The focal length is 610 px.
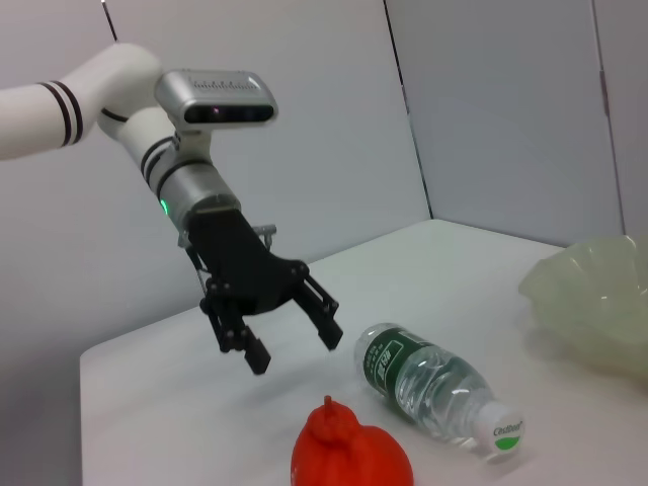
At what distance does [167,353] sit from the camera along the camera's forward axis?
2.598 ft

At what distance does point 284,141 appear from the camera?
0.960 metres

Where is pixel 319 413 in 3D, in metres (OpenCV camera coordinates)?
(-0.008, 0.115, 0.417)

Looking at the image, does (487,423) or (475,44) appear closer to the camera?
(487,423)

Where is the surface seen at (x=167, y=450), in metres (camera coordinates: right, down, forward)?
(-0.150, 0.189, 0.568)

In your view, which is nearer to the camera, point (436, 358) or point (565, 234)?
point (436, 358)

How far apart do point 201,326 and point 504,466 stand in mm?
521

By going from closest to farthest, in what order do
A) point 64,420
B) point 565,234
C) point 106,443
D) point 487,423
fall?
1. point 487,423
2. point 106,443
3. point 565,234
4. point 64,420

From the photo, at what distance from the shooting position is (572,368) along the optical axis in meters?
0.521

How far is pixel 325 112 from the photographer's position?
38.31 inches

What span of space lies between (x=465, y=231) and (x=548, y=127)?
0.253 metres

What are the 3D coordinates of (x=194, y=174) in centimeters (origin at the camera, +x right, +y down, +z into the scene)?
(-11.5, -5.9, 51.9)

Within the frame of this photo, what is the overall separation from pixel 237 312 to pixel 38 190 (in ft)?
1.717

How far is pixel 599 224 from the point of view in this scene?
70.9 centimetres

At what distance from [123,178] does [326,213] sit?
1.043 feet

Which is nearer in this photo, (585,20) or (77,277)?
(585,20)

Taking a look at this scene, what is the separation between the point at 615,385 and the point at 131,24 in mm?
748

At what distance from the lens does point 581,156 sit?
2.298 feet

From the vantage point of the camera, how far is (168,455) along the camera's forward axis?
557mm

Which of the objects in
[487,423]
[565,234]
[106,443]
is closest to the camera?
[487,423]

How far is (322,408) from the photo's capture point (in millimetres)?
419

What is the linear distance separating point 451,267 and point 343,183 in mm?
269

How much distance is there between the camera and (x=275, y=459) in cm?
50.9
